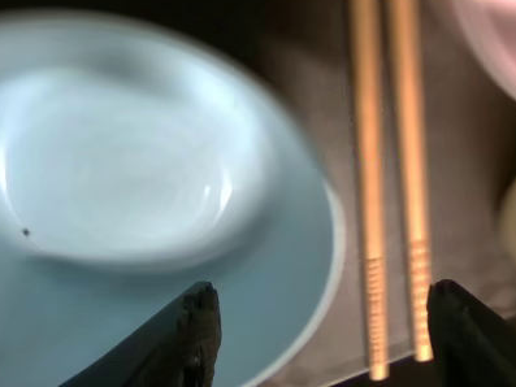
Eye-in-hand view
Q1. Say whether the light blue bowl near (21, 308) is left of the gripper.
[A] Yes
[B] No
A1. [A]

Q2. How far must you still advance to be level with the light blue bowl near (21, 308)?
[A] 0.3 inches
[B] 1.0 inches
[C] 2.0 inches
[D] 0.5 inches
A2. [B]

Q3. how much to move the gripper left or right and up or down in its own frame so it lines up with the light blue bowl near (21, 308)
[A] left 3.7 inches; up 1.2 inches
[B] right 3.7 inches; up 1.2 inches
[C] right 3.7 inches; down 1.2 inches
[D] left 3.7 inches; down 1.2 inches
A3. [D]

